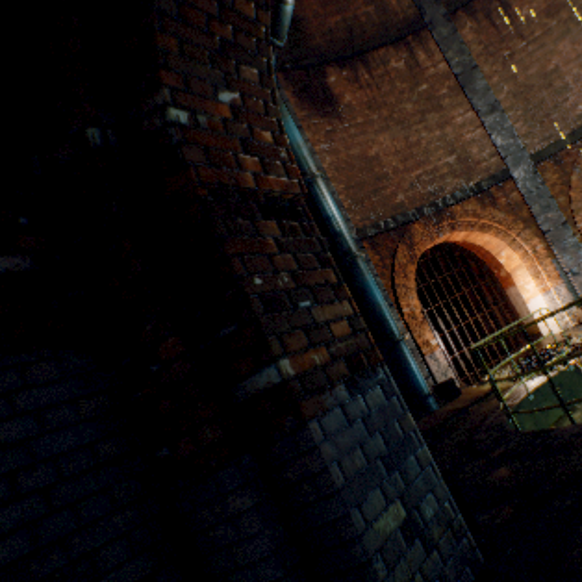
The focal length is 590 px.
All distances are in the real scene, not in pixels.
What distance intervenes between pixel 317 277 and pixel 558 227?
1371 cm

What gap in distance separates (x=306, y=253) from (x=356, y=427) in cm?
92

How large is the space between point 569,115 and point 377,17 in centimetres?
612

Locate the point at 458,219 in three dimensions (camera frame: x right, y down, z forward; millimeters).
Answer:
(4514, -1881, 15193)

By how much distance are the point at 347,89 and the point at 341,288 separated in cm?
1404

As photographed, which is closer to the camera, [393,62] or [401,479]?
[401,479]

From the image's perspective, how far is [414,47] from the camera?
1630cm

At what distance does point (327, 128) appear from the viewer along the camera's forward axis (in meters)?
15.5

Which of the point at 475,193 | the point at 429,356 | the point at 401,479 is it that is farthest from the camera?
the point at 475,193

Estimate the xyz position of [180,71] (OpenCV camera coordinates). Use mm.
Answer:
(-458, -962, 2696)

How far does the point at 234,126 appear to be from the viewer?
115 inches

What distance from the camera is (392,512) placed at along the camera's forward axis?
8.20 feet

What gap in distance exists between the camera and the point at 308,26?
1627 cm

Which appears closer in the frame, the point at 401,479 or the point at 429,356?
the point at 401,479

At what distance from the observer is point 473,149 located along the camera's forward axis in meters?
15.6

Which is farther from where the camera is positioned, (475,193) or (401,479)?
(475,193)

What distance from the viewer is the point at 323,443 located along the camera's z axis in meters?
2.38

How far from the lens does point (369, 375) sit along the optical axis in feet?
9.54

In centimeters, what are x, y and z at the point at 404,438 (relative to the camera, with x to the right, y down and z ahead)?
(57, 72, 287)

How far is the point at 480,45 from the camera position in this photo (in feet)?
51.9

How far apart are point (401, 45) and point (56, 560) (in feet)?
54.7

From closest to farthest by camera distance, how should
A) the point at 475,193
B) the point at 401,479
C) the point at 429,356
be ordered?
the point at 401,479 → the point at 429,356 → the point at 475,193

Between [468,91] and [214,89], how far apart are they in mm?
14563
